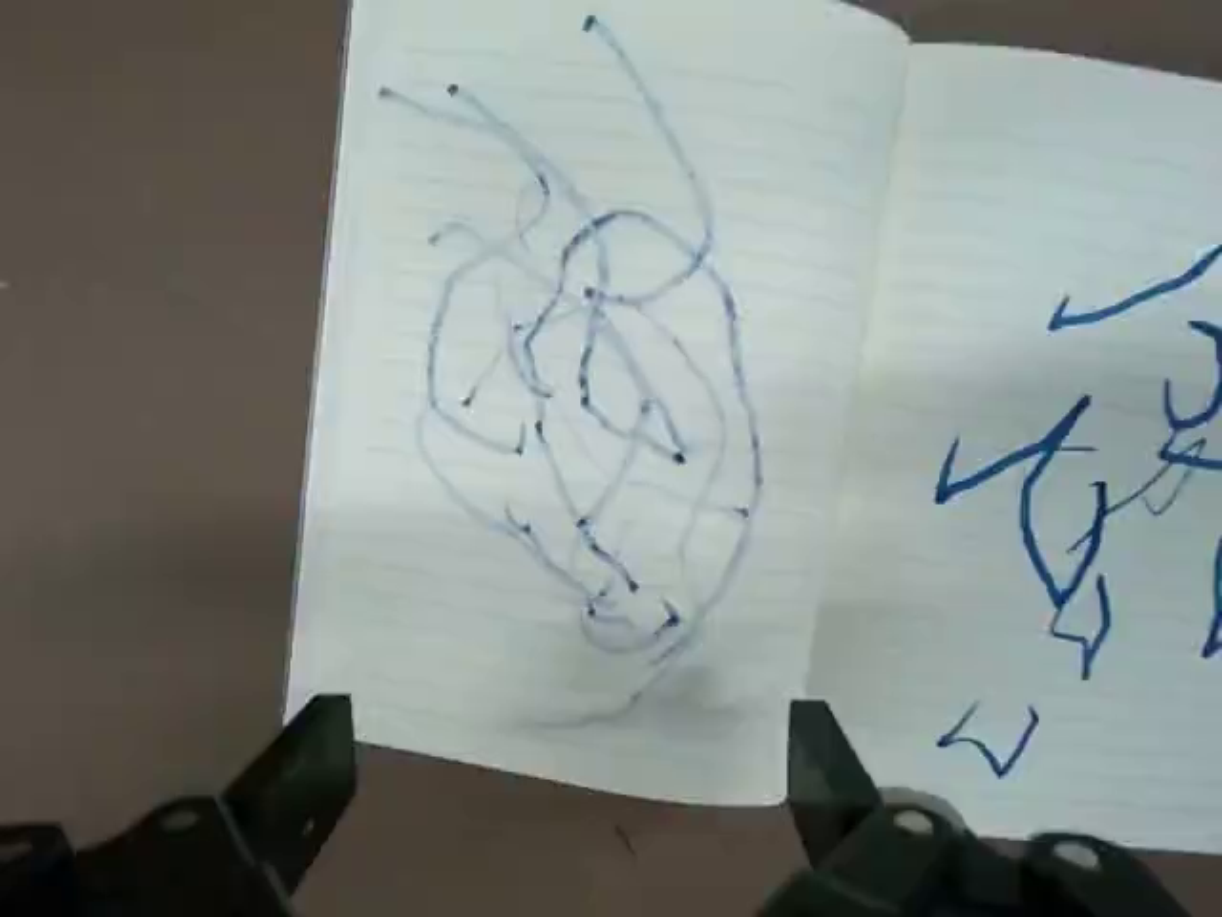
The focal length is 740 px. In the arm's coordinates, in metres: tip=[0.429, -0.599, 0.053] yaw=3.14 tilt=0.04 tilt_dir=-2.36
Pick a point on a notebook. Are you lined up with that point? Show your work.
Notebook: at (770, 339)
Going straight down, the gripper lands at: (582, 640)
Gap right in the picture: about 0.049 m
Gap up in the picture: about 0.080 m
Picture right, in the arm's axes = (cos(yaw), sin(yaw)) = (cos(3.14), sin(3.14)) = (-1.000, 0.002)
Picture up, in the arm's axes = (-sin(yaw), cos(yaw)) = (-0.002, -1.000)
Move = gap right * picture right + gap up * picture up = 0.049 * (-1.000, 0.002) + 0.080 * (-0.002, -1.000) = (-0.049, -0.080) m
Goal = tip + move = (0.429, -0.599) + (-0.049, -0.080) = (0.380, -0.679) m
Distance to move = sqrt((-0.049)^2 + (-0.080)^2) = 0.094 m
Lined up (within 0.02 m)? 0.094 >= 0.02, so no
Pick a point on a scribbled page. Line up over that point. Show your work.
Scribbled page: at (1020, 663)
Going straight down, the gripper lands at: (582, 640)
Gap right in the picture: about 0.118 m
Gap up in the picture: about -0.006 m
Picture right, in the arm's axes = (cos(yaw), sin(yaw)) = (cos(3.14), sin(3.14)) = (-1.000, 0.002)
Picture up, in the arm's axes = (-sin(yaw), cos(yaw)) = (-0.002, -1.000)
Move = gap right * picture right + gap up * picture up = 0.118 * (-1.000, 0.002) + (-0.006) * (-0.002, -1.000) = (-0.118, 0.006) m
Goal = tip + move = (0.429, -0.599) + (-0.118, 0.006) = (0.311, -0.593) m
Distance to move = sqrt((-0.118)^2 + 0.006^2) = 0.118 m
Lined up before moving (within 0.02 m)? 0.118 >= 0.02, so no
